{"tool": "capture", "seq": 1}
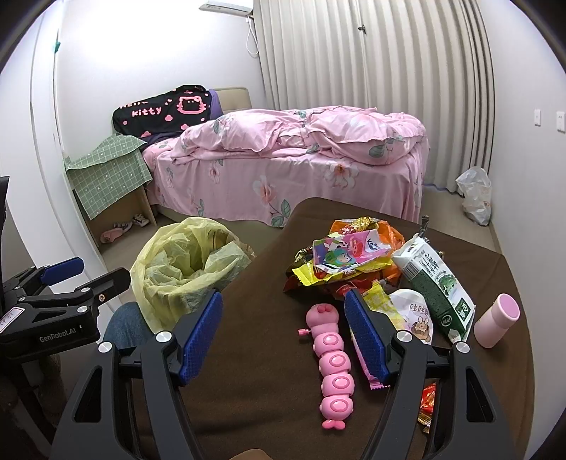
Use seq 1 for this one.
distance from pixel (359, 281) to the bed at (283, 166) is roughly 0.535 m
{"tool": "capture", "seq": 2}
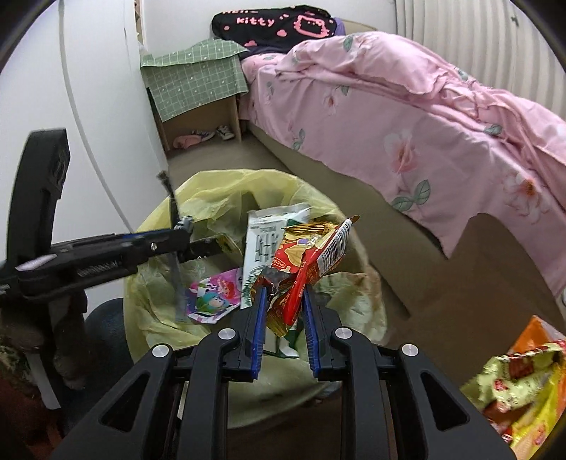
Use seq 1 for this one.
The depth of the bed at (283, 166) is 0.685 m.
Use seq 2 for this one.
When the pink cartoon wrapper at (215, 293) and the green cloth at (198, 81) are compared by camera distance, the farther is the green cloth.
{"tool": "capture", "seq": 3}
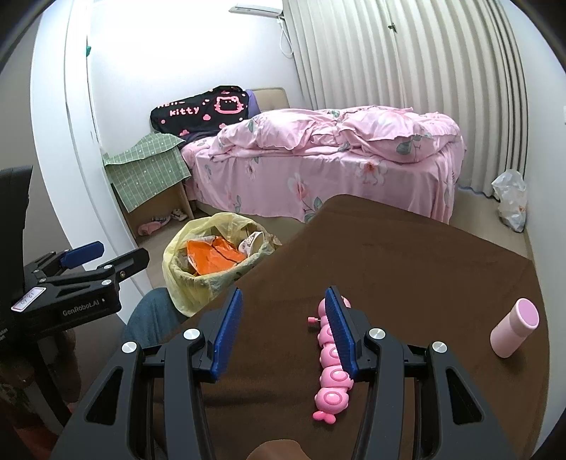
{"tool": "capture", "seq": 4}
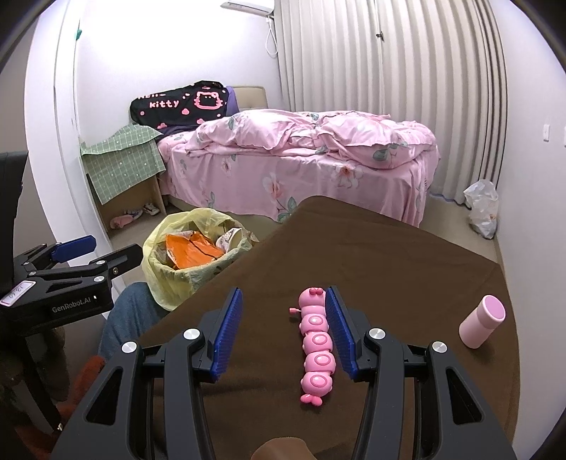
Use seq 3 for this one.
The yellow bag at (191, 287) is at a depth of 0.369 m.
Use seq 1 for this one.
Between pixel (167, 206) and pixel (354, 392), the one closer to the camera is pixel (354, 392).
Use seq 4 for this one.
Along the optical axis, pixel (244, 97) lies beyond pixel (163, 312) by 1.740 m.
